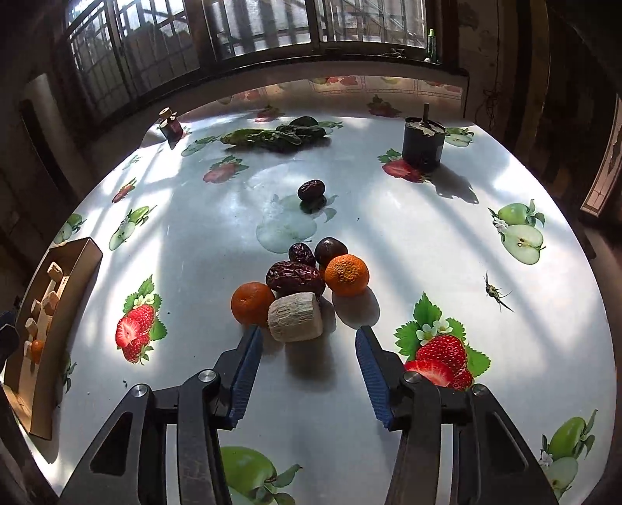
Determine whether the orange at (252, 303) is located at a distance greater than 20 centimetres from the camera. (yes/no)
no

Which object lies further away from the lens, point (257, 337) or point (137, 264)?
Point (137, 264), it's more distant.

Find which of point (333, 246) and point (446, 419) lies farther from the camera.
Point (333, 246) is the farther one.

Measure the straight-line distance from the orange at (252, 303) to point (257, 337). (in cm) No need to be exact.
They're about 5 centimetres apart.

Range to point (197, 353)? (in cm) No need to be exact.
It's 16 centimetres away.

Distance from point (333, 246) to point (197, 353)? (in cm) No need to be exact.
I'd say 14 centimetres.

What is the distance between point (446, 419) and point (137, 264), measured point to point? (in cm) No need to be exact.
Around 31 centimetres.

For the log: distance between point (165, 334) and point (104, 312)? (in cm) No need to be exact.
~11 centimetres

